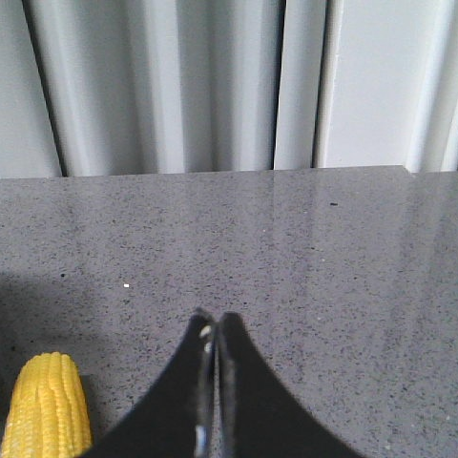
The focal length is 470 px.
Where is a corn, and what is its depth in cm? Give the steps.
Position in the image: (47, 424)
Edge pixels: (10, 405), (85, 405)
Size in pixels = 85 − 10 = 75 px
Actual size ≈ 4.3 cm
Depth = focal length × actual size / size in pixels = 470 × 4.3 / 75 = 26.9 cm
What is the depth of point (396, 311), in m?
0.399
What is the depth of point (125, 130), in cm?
65.6
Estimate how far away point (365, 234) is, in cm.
50.6
